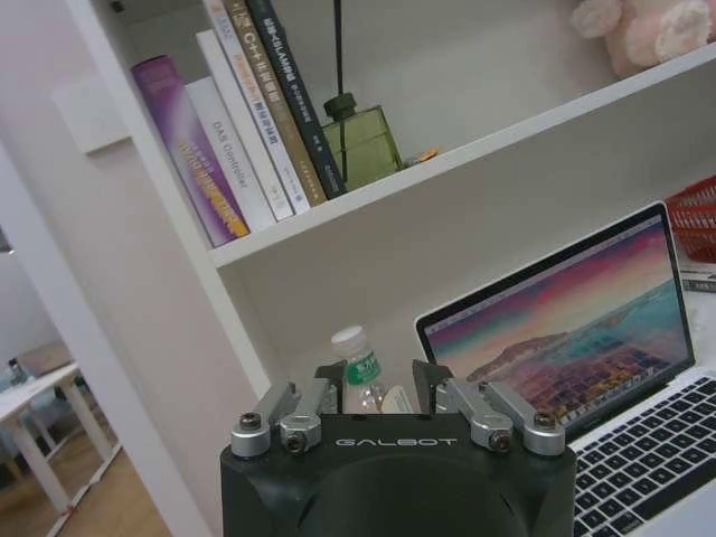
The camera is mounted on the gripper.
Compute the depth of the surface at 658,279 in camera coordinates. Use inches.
18.5 in
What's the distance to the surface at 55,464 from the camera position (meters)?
3.484 m
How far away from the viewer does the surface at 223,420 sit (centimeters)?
68.5 cm
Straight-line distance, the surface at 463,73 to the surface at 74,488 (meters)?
3.483 m
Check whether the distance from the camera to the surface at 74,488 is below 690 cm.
Yes
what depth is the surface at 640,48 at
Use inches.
23.7 in
